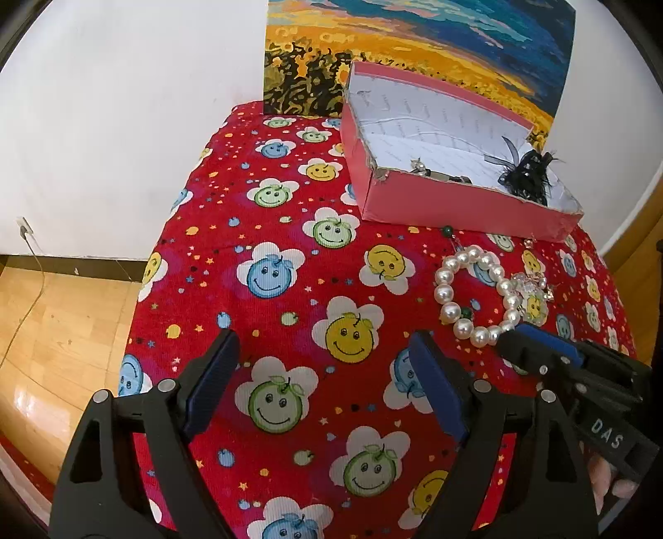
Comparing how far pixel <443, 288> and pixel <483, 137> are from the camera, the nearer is pixel <443, 288>.
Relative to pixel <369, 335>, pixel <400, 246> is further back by 1.6 inches.
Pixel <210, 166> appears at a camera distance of 8.5 inches.
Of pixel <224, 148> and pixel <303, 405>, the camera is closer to pixel <303, 405>.
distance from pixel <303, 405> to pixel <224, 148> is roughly 9.7 inches
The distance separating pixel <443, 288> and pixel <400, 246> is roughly 1.8 inches.
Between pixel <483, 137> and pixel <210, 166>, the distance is 13.9 inches.
